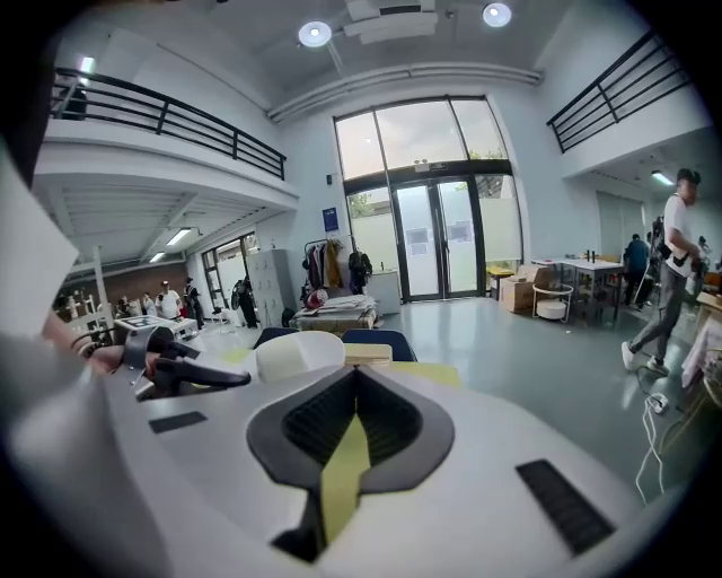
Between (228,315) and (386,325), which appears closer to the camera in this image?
(386,325)

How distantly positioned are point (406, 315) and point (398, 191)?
2.451 metres

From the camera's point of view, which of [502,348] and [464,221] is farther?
[464,221]

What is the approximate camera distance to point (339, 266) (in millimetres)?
3038

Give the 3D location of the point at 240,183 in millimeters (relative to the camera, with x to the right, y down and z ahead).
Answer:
(-1827, -1557, 2053)

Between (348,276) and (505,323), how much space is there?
2702mm

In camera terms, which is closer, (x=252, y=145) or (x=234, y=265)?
(x=252, y=145)

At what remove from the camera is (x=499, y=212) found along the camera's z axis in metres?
2.693

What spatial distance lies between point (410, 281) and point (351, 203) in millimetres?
2075

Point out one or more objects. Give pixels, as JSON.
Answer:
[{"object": "plate", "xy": [299, 352]}]

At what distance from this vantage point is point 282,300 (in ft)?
11.564

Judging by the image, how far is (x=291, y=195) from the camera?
324.0 centimetres

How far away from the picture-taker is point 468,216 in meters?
2.908

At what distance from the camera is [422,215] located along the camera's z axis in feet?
10.312

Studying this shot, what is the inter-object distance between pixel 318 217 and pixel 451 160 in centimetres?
296.6

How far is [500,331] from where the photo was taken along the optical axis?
5.969ft

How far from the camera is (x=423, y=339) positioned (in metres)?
2.114

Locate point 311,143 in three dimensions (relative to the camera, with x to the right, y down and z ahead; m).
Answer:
(-1.087, -3.156, 3.080)
